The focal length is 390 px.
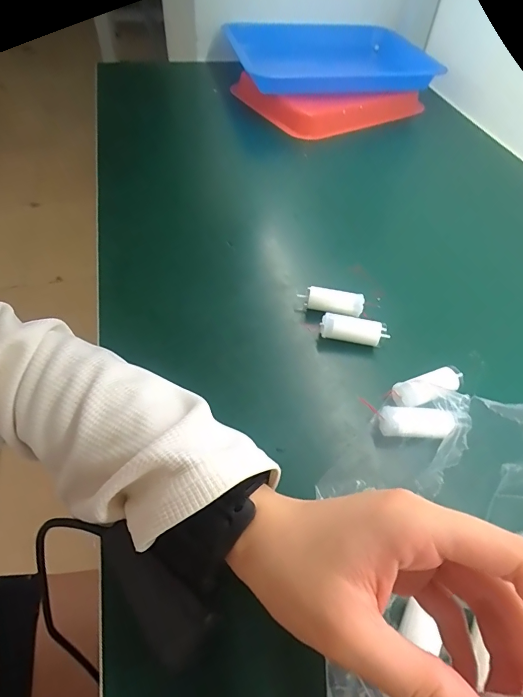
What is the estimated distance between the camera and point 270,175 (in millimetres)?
866

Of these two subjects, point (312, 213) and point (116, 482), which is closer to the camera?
point (116, 482)

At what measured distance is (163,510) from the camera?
177 millimetres

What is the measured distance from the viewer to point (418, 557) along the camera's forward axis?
14.4 centimetres

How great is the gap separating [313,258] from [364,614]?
1.025 m

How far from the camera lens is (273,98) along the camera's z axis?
2.034 feet

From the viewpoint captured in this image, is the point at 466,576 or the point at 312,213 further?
the point at 312,213

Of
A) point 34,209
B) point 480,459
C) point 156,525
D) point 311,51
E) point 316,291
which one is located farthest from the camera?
point 34,209

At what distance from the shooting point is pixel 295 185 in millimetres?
860

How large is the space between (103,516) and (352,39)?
3.072 feet

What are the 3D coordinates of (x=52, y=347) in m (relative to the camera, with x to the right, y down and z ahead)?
(-0.131, 0.000, 0.247)

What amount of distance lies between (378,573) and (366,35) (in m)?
0.949

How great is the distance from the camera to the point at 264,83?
0.621 metres

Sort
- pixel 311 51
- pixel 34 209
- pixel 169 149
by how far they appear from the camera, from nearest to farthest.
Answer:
pixel 311 51 < pixel 169 149 < pixel 34 209

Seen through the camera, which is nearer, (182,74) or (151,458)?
(151,458)

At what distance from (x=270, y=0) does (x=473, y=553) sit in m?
1.169

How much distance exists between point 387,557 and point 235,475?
71 mm

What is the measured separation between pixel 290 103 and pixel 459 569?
0.659 meters

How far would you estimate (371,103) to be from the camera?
2.090 ft

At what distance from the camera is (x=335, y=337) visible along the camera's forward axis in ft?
1.101

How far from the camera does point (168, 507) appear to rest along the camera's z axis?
17.6cm

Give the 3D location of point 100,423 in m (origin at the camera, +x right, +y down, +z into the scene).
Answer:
(-0.087, 0.041, 0.214)

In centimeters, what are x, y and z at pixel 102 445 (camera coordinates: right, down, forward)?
(-8.4, 5.1, 21.0)
